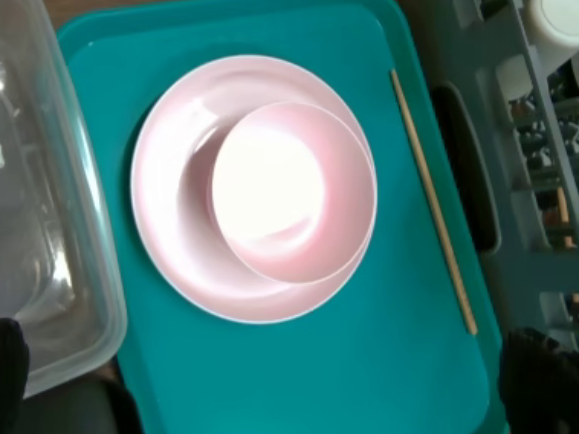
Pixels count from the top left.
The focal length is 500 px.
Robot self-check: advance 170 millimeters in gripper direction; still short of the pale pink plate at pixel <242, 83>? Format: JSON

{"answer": true}

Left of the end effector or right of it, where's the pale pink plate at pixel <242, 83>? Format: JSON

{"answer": "left"}

